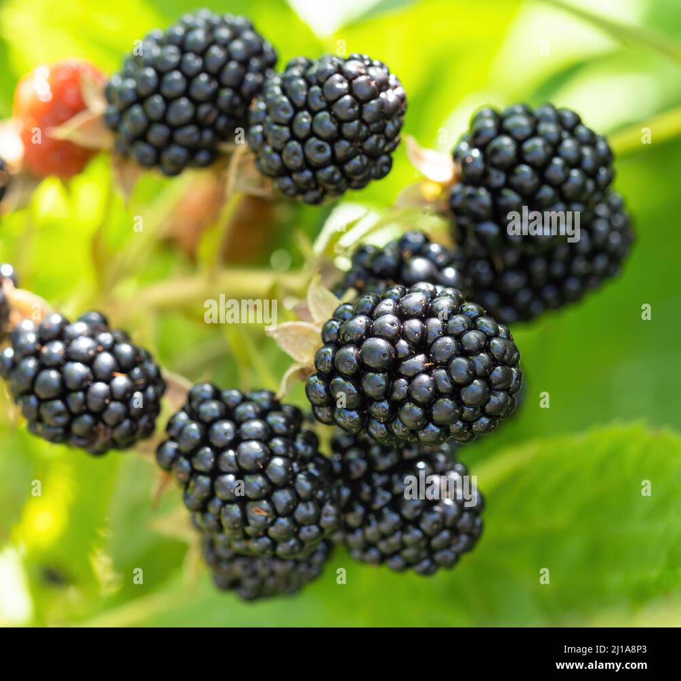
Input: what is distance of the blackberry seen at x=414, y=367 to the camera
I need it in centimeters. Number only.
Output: 14.7
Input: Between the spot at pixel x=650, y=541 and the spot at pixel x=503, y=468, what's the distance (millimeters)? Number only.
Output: 26
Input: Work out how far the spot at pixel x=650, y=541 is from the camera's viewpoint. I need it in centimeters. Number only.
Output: 18.3
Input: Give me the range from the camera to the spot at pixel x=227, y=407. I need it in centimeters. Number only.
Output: 16.4
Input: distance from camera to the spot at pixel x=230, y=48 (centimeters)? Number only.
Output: 17.3
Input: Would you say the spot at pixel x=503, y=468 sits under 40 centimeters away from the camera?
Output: Yes
